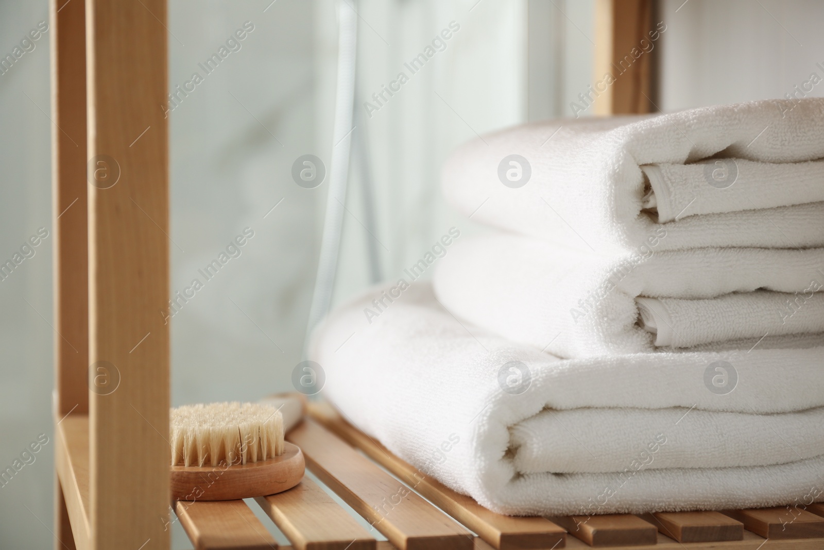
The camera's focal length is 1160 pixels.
the round wooden brush base at pixel (238, 478) depth (from camera): 64 cm.
gripper opening for the body brush at pixel (232, 452): 7 cm.
the body brush at pixel (232, 452) distance to camera: 65 cm.
